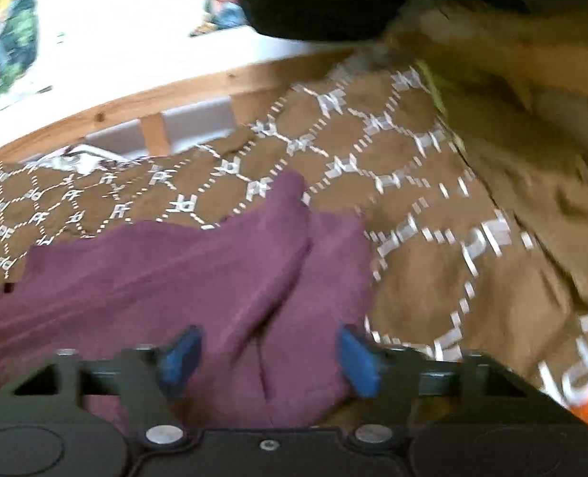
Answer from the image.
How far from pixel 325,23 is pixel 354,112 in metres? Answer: The estimated distance from pixel 325,23 to pixel 354,112 is 0.124 m.
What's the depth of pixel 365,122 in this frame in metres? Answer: The distance from the camera to pixel 365,122 is 0.410 m.
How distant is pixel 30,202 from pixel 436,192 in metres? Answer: Pixel 436,192 and pixel 30,202 are 0.642 m apart.
